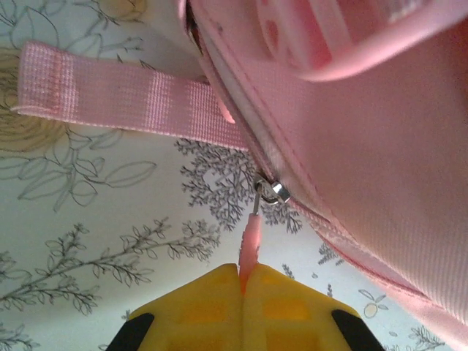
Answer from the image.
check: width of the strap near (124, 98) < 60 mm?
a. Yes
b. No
a
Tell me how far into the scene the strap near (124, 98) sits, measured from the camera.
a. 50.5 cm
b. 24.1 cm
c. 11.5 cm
c
